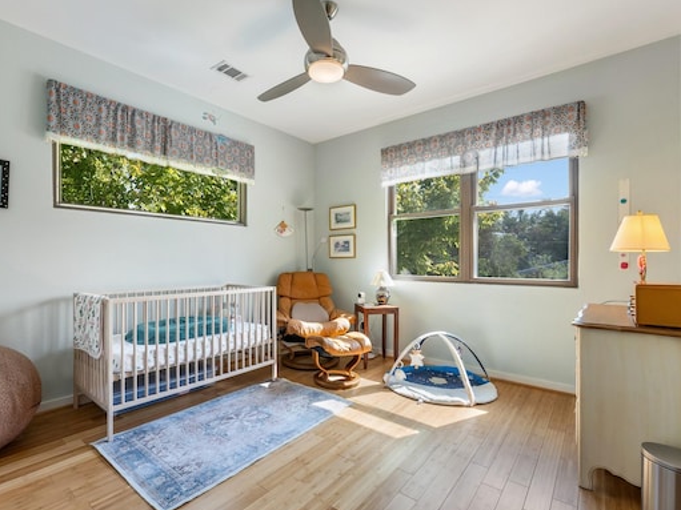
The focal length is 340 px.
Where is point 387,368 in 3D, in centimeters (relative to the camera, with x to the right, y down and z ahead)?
(46, 116, 346)

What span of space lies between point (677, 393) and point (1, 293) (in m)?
3.76

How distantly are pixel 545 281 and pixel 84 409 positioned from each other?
3824mm

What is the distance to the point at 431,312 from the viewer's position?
3600 millimetres

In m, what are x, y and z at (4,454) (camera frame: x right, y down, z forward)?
(-1.91, 1.14, 1.77)

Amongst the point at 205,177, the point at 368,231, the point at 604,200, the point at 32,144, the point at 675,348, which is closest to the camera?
the point at 675,348

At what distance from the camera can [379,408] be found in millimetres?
2530

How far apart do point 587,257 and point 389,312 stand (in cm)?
172

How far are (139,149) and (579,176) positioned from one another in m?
3.65

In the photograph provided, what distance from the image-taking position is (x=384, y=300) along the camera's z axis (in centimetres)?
369

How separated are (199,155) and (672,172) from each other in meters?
3.76

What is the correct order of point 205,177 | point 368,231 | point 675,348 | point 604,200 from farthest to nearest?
point 368,231
point 205,177
point 604,200
point 675,348

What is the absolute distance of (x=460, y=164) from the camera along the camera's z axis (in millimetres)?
3371

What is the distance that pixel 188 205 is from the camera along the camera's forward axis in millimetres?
3244

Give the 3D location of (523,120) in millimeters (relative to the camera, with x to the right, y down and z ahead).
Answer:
(1563, -1159, 3051)

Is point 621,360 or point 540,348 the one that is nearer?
point 621,360

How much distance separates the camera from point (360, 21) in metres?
2.28

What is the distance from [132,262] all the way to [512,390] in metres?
3.40

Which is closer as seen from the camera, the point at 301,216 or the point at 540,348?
the point at 540,348

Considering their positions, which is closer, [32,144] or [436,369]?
[32,144]

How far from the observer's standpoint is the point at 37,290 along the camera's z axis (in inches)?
89.4

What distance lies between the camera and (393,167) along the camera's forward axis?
12.5 feet

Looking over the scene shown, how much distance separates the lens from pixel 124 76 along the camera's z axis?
8.96 ft
